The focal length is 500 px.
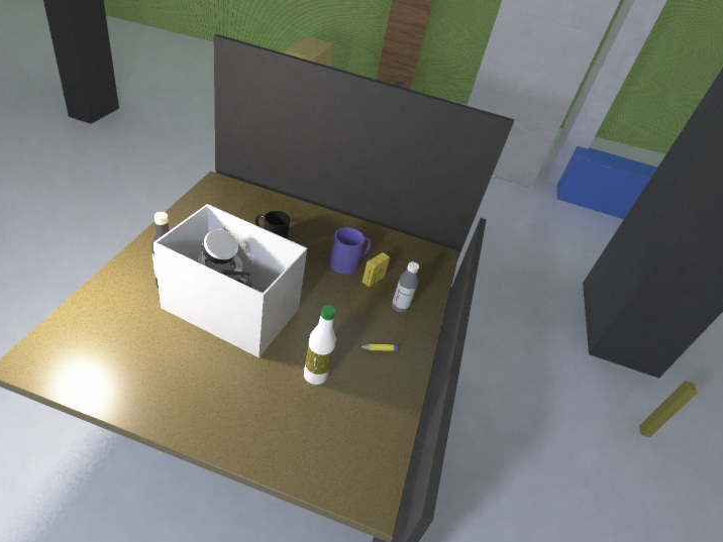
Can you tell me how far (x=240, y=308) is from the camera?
115.7 cm

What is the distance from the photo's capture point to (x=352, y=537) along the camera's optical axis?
1.597 m

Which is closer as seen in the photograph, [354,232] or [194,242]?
[194,242]

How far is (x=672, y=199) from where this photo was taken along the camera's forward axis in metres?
2.097

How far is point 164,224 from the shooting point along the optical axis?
122.1 cm

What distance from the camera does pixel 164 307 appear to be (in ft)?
4.236

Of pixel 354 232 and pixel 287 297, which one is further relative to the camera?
pixel 354 232

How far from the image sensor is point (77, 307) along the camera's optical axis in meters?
1.251

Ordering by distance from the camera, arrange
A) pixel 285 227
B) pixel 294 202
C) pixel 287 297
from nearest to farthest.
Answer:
pixel 287 297
pixel 285 227
pixel 294 202

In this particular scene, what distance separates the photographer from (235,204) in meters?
1.690

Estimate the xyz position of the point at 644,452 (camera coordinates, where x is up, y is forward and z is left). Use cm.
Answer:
(-73.3, 205.2, -114.0)

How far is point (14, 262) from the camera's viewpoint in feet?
7.146

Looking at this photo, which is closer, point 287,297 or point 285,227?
point 287,297

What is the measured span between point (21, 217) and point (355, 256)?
6.170ft

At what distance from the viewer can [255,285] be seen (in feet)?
4.586

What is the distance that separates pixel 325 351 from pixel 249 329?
0.649ft

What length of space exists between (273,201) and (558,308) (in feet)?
5.439

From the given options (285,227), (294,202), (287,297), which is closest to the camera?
(287,297)

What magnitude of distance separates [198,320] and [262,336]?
18.7 centimetres

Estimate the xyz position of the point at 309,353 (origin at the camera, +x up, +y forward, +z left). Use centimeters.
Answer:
(-19.1, 115.7, 12.2)

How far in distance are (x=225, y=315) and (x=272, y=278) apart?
197 mm

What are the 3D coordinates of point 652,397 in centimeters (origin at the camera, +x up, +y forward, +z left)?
(-56.7, 228.6, -130.6)

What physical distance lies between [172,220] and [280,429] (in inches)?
31.66
